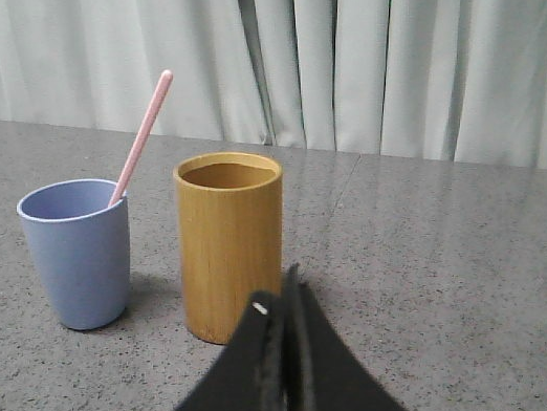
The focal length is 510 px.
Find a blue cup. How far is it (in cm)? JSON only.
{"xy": [77, 236], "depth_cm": 37.0}
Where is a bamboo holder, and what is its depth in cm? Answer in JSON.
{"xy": [230, 191], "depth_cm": 33.9}
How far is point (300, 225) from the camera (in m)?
0.585
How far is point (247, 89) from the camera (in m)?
0.826
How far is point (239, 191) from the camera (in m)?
0.341
